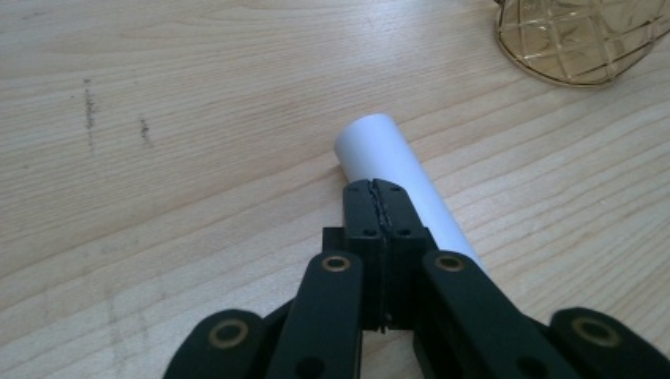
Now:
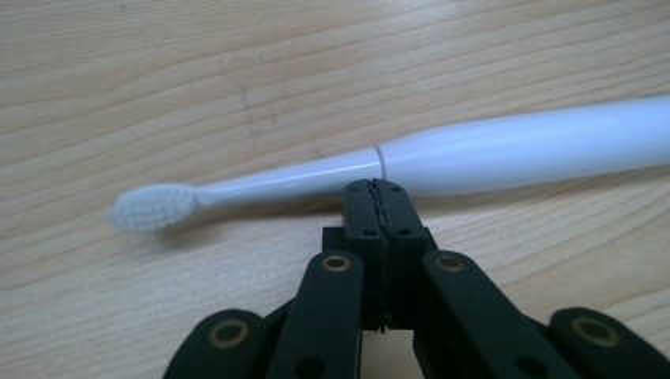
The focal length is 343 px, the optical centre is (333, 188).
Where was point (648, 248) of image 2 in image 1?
out of view
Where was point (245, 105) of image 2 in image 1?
[112, 315]
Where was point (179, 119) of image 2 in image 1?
[21, 350]
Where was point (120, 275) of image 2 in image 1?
out of view
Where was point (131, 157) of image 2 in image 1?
out of view
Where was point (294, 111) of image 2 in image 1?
[173, 316]
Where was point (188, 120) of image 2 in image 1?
[34, 351]
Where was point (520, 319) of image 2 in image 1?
on the gripper
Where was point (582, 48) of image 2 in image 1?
[510, 180]
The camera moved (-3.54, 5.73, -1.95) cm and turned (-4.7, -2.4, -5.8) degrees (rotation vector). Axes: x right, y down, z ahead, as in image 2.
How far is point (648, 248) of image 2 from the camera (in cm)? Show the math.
Match in image 1: out of view, so can't triangulate
Estimated depth ≈ 12.0 cm
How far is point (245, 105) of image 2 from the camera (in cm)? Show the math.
Match in image 1: (112, 315)
Lens distortion: small
Corrected for the turn = (112, 315) rotated by (4.7, 2.4, 5.8) degrees = (127, 260)
Parallax in y = 260 - 105 = 155 px
Pixels from centre = 260 - 188 = 72 px
Depth = (focal length × move down - pixels from centre × move ahead) / parallax = (343 × 5.73 - 72 × (-1.95)) / 155 = (1965.39 - (-140.4)) / 155 = 2105.79 / 155 = 13.6 cm
